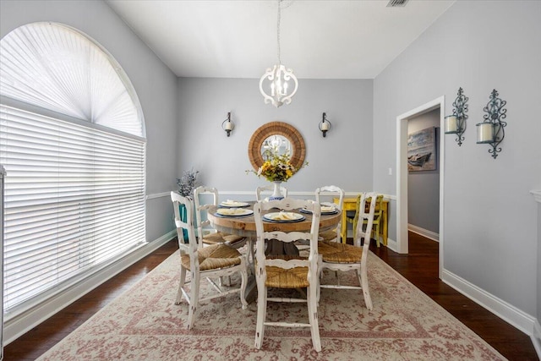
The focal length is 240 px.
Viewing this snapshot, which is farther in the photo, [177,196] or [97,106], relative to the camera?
[97,106]

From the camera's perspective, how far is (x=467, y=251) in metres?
2.45

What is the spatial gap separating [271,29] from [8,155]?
2869 mm

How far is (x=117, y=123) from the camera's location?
9.88 feet

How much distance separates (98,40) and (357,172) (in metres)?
4.27

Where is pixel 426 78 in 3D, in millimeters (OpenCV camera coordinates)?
(1983, -1301, 3098)

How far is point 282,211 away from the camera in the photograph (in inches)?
87.9

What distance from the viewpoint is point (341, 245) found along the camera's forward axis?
95.0 inches

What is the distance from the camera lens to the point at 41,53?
2004 millimetres

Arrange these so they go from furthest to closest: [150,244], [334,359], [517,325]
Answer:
[150,244] > [517,325] > [334,359]

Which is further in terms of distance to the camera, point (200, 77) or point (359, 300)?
point (200, 77)

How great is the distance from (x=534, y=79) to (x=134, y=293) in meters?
3.85

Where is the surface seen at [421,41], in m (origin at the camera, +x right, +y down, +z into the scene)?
(1.98, -1.82, 3.20)

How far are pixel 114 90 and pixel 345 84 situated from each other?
3798 millimetres

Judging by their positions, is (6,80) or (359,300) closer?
(6,80)

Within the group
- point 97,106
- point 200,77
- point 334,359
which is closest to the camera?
point 334,359

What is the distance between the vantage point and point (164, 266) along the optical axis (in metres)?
3.09

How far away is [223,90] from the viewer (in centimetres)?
461

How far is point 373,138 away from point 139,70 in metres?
4.03

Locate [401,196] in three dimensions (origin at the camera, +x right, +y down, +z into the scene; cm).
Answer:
(198, 24, 370)

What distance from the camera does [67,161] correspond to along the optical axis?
2238 millimetres

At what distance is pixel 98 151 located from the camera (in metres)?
2.65

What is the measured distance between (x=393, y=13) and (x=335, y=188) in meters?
2.09
